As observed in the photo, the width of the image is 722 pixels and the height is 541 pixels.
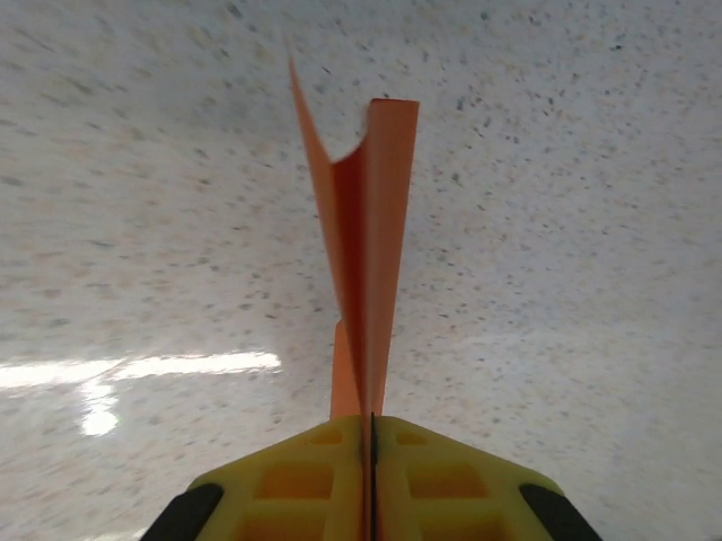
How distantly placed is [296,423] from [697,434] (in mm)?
307

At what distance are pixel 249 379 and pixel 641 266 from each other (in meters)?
0.229

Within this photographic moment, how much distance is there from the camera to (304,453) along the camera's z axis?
0.073m

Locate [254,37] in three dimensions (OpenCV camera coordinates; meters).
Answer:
(-0.040, -0.088, 0.162)

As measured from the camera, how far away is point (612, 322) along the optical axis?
264 millimetres

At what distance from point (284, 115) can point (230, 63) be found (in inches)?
1.04

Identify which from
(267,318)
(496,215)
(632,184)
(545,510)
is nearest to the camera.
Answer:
(545,510)

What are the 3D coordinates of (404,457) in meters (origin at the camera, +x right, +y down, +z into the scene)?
(0.007, 0.029, 0.071)

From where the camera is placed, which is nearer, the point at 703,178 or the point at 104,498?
the point at 104,498

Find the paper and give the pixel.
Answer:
(378, 225)

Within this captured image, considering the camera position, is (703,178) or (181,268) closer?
(181,268)

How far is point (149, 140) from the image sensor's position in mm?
161

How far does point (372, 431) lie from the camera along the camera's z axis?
3.19 inches

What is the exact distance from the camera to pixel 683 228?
26.0cm

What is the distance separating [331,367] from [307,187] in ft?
0.282

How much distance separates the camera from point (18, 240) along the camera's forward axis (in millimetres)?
157

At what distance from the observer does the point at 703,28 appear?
22.3 cm

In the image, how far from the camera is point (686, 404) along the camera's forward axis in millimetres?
311
